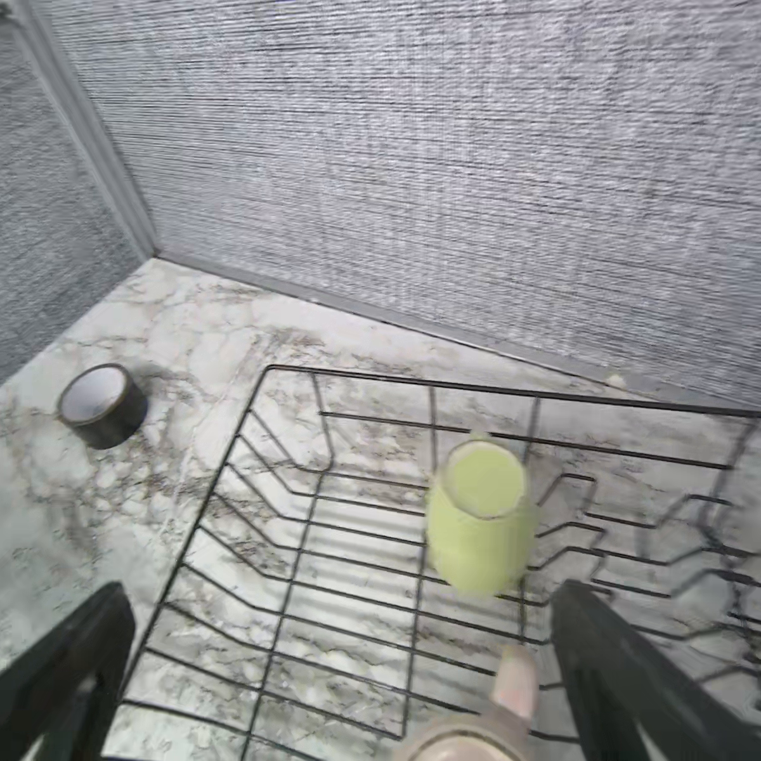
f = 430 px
1. Horizontal alignment with the dish rack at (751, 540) requires moving which way, left or right?
[1] left [2] right
2
2. Is the light green mug positioned less than 6.3 inches from the arm's fingertips?
[1] Yes [2] No
2
3. I'd like the distance from the camera to the dish rack.
[1] 30.2 inches [2] 13.8 inches
2
